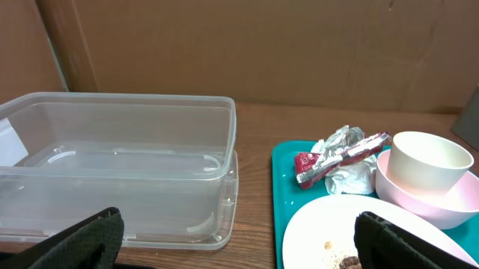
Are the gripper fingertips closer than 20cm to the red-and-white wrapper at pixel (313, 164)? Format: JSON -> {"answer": false}
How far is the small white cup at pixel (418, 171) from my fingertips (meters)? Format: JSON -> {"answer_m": 0.262}
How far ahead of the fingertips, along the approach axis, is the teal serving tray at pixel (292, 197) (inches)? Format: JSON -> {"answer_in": 7.4}
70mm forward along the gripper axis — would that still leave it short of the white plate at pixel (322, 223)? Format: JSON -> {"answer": true}
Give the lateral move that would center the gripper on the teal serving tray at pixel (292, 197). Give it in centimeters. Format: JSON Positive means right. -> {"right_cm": 7.0}
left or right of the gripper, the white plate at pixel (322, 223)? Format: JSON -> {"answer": "right"}
